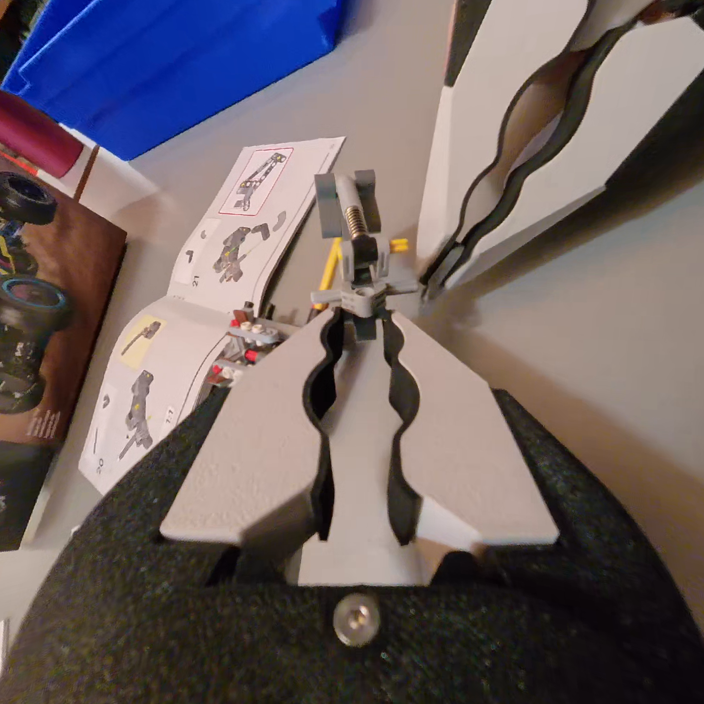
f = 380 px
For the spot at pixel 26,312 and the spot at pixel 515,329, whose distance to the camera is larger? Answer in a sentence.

I'd go with the spot at pixel 26,312.

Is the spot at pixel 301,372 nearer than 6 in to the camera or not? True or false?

true

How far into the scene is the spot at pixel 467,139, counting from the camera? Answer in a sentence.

It's 4.8 in away.

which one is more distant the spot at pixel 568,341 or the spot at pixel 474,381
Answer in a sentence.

The spot at pixel 568,341 is deeper.

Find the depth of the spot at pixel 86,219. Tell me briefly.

About 12.6 in.

